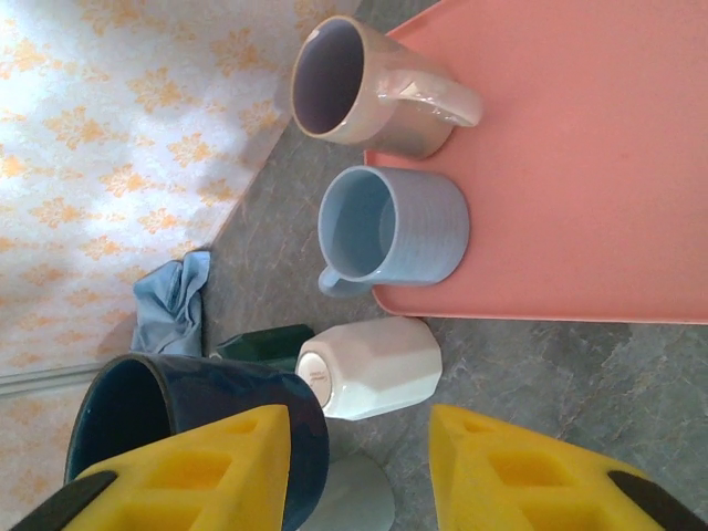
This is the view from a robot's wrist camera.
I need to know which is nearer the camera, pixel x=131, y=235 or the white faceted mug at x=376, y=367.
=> the white faceted mug at x=376, y=367
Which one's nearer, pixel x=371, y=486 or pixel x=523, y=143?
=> pixel x=523, y=143
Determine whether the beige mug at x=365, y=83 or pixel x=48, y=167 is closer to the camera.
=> the beige mug at x=365, y=83
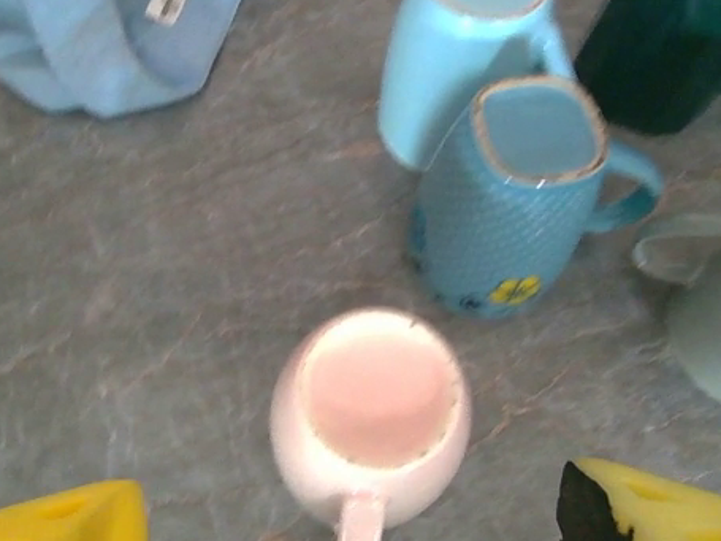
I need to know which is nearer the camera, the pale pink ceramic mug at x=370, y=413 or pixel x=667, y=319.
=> the pale pink ceramic mug at x=370, y=413
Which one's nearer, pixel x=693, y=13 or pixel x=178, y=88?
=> pixel x=693, y=13
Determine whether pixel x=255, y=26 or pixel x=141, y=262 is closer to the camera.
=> pixel x=141, y=262
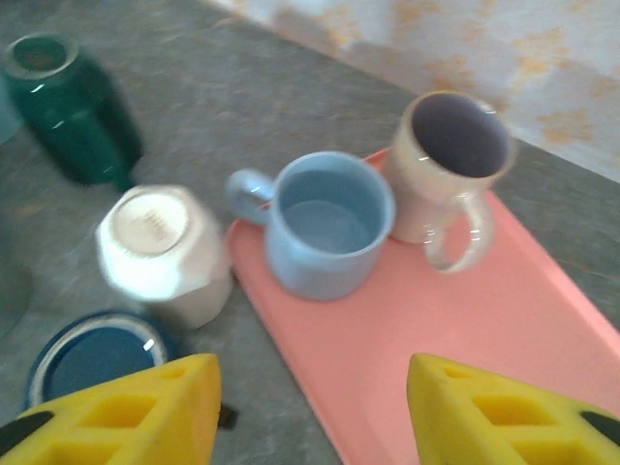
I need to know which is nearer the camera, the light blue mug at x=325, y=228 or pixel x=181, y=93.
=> the light blue mug at x=325, y=228
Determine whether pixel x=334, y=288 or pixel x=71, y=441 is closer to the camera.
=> pixel x=71, y=441
